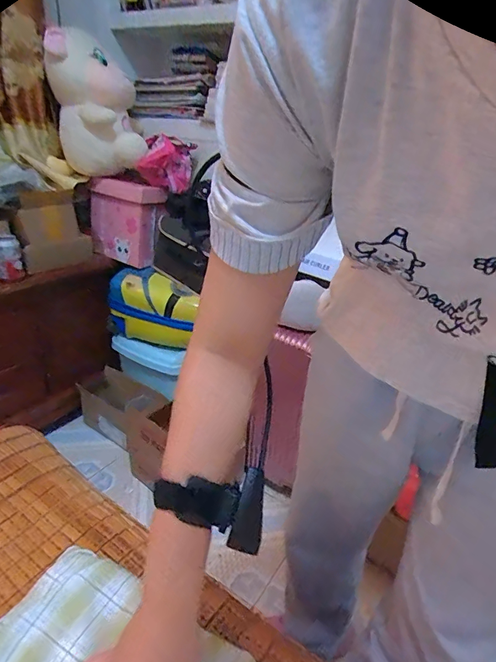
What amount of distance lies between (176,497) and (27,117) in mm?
1304

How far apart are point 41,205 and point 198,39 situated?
2.518 ft

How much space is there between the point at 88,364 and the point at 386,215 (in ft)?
4.98

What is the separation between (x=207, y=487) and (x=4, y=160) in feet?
4.18

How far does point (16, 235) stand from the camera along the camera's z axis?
1.17 metres

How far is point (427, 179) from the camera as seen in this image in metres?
0.21

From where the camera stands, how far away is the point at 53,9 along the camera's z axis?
136.3 cm

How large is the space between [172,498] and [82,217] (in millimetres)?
1156

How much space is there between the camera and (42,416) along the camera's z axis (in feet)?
4.91

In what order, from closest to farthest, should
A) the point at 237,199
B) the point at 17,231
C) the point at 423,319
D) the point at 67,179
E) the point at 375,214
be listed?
the point at 375,214 → the point at 237,199 → the point at 423,319 → the point at 17,231 → the point at 67,179

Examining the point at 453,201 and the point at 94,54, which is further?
the point at 94,54

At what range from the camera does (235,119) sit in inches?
10.20

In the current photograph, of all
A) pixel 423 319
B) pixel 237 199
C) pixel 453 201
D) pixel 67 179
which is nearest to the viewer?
pixel 453 201

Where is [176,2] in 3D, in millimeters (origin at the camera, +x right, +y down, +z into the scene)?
(-217, -997, 1270)

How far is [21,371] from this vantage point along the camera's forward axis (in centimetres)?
137.7

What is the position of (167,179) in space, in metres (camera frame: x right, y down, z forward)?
(-0.242, -0.452, 1.252)

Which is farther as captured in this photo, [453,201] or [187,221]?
[187,221]

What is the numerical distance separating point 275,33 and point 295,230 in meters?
0.11

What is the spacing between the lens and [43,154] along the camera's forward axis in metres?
1.28

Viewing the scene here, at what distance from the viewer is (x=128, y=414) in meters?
1.45

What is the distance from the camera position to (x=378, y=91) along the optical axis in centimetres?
20.3

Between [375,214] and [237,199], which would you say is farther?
[237,199]

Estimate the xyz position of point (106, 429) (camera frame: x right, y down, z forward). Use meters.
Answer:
(-0.509, 0.355, 1.508)
